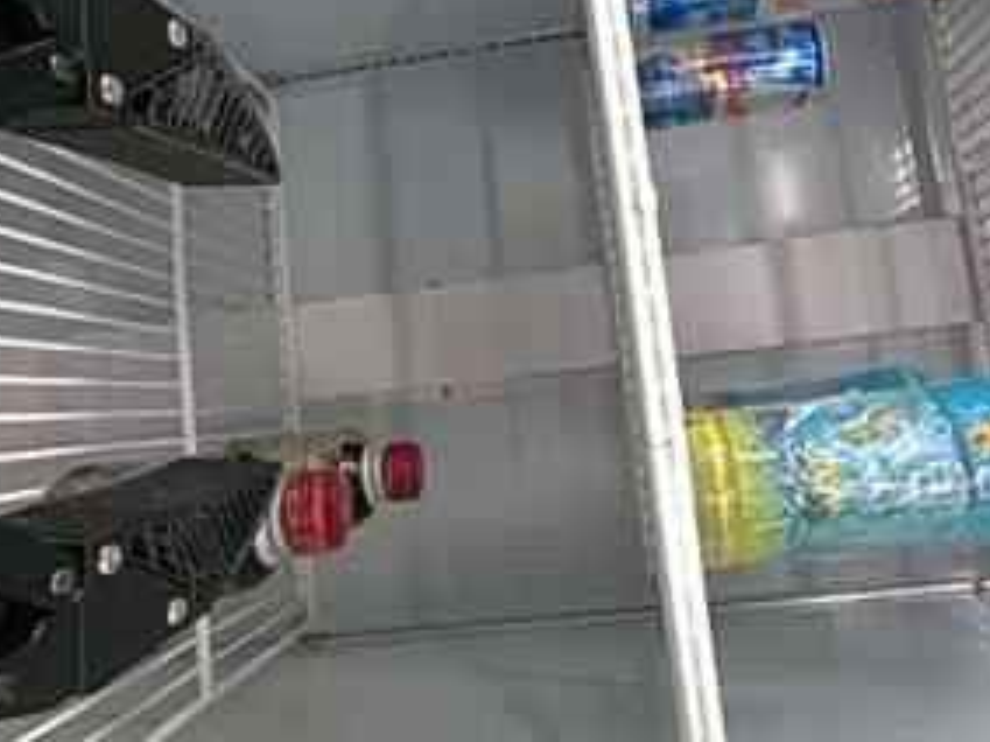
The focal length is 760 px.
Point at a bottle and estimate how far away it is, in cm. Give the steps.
Pixel: (900, 460)
Edges: (937, 385), (950, 542)
Size in the image = sqrt((950 - 937)**2 + (542 - 385)**2) = 158 px
Actual size ~ 6.3 cm
Depth = focal length * actual size / size in the image = 760 * 6.3 / 158 = 30.3 cm
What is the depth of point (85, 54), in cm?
12.1
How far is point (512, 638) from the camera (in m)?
0.55
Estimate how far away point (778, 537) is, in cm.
30.3
